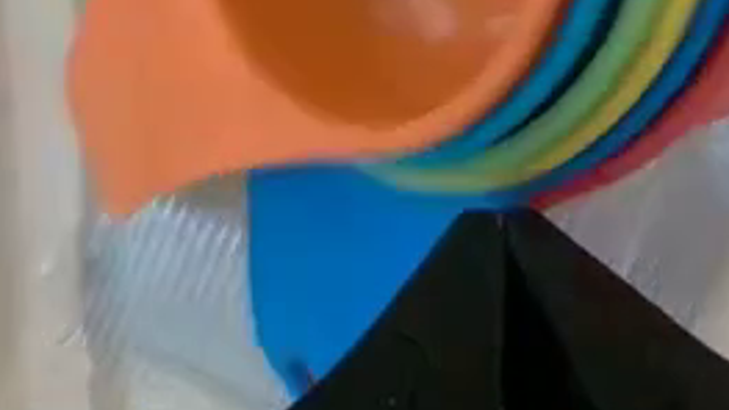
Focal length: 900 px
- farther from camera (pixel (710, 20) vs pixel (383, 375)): Pixel (710, 20).
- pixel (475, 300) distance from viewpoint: 81 mm.
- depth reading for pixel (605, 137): 100 mm.
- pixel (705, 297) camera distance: 167 mm.
